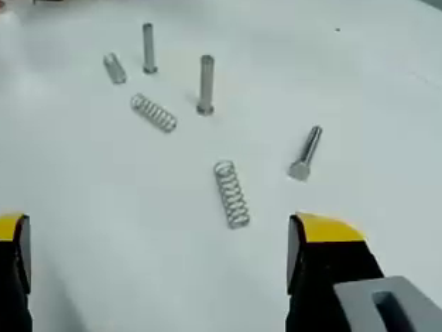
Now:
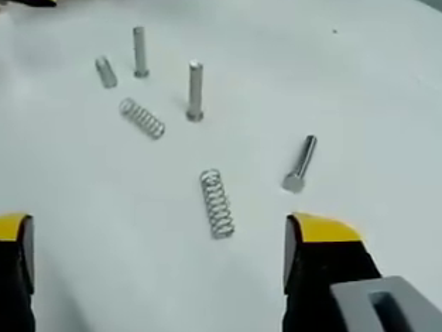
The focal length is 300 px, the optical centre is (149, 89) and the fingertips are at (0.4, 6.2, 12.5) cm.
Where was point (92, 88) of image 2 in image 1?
[101, 84]
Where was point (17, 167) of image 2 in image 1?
[25, 163]
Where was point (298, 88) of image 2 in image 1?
[302, 83]
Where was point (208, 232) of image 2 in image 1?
[223, 221]
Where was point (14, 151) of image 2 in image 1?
[22, 147]
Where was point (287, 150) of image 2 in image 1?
[293, 141]
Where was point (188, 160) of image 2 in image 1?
[199, 153]
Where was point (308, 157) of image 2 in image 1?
[314, 145]
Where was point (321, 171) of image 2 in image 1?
[326, 163]
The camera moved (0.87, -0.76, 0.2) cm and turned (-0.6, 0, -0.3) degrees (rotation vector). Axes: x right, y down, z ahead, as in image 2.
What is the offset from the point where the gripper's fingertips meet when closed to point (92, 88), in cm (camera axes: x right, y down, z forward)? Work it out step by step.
Match in image 1: (101, 84)
Lens distortion: small
Corrected for the turn = (101, 84) rotated by (0.6, 0, 0.3) degrees = (101, 81)
Shift in x = 101 - 92 = 9 px, too small to triangulate
Depth by eye ≈ 33.4 cm
Right of the camera = (x - centre x) × depth / focal length = (92 - 149) × 33.4 / 300 = -6.3 cm
Down from the camera = (y - centre y) × depth / focal length = (88 - 89) × 33.4 / 300 = -0.1 cm
From the fingertips = (right, down, depth) - fingertips = (-6.3, -0.1, 33.4) - (0.4, 6.2, 12.5) = (-6.7, -6.3, 20.9) cm
Is that point where the fingertips would close? no
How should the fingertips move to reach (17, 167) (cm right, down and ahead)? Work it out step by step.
Match in image 1: (25, 163)
Lens distortion: too large to triangulate
Depth by eye ≈ 23.9 cm
Right of the camera ≈ -11.5 cm
Down from the camera ≈ 6.9 cm
From the fingertips = (right, down, depth) - fingertips = (-11.5, 6.9, 23.9) - (0.4, 6.2, 12.5) = (-11.9, 0.7, 11.4) cm
Is that point where the fingertips would close? no
